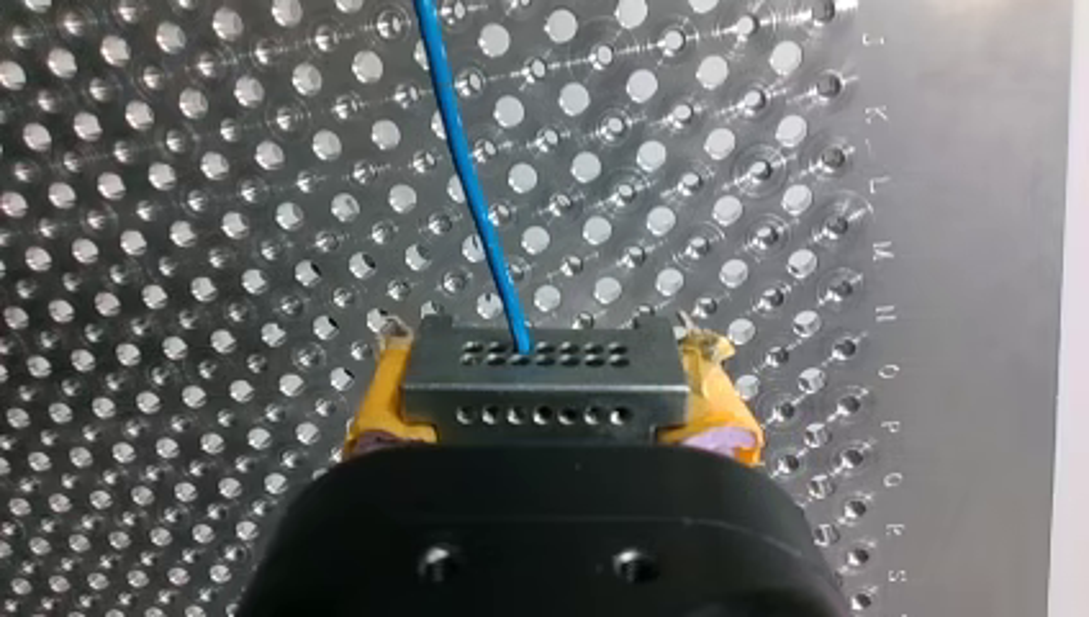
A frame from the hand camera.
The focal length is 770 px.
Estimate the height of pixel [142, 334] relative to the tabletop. roughly 0.000 metres
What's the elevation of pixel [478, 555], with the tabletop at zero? roughly 0.180 metres
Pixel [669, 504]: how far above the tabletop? roughly 0.170 metres
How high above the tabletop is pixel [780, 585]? roughly 0.178 metres
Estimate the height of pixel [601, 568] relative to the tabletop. roughly 0.180 metres
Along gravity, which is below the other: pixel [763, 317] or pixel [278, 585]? pixel [763, 317]
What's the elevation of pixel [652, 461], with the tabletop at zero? roughly 0.164 metres
